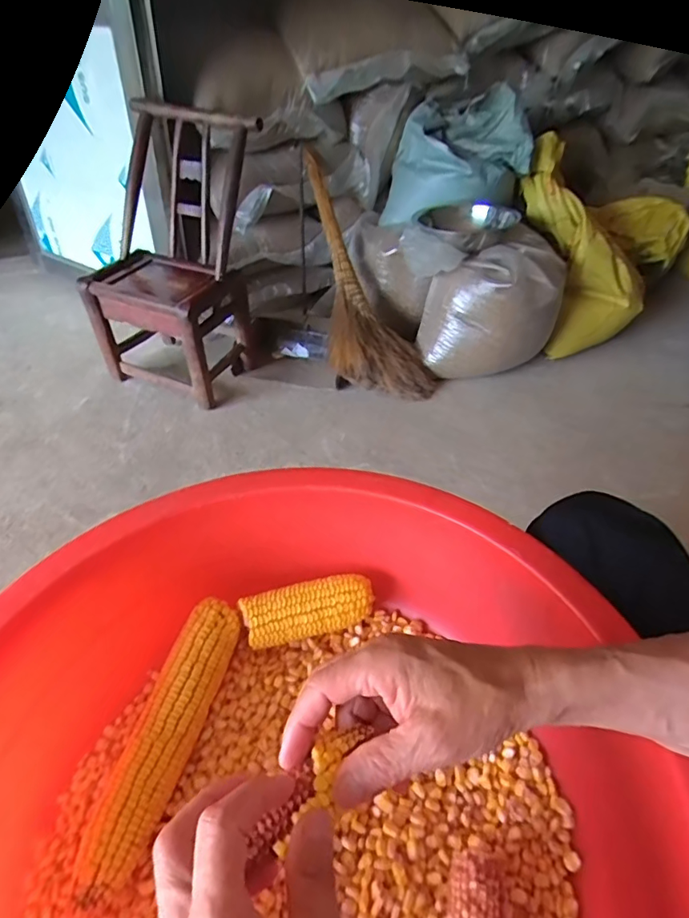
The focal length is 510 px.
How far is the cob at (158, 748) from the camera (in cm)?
41.9
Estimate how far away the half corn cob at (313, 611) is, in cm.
49.9
